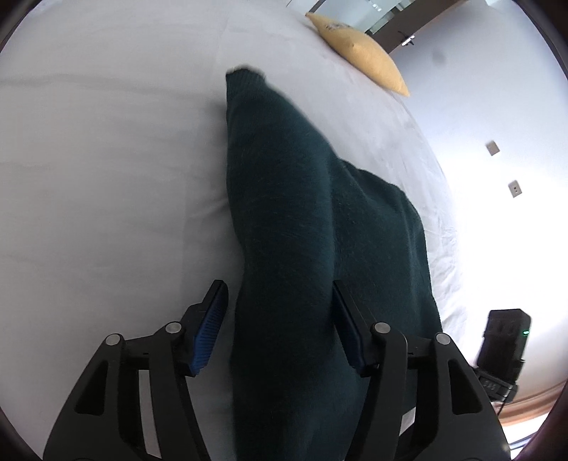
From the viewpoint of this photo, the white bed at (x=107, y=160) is 11.9 cm away.
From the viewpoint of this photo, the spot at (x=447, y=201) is 57.5 cm away.
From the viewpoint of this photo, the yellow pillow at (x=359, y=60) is 53.8 cm away.
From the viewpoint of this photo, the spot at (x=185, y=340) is 6.9 cm away.
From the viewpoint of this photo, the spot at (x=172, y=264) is 12.7 cm away.
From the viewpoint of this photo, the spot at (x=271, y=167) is 12.5 cm away.
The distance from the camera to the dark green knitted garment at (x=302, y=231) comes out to 11.2 cm.
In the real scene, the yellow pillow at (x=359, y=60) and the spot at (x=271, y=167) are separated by 72.0 cm, point to point.
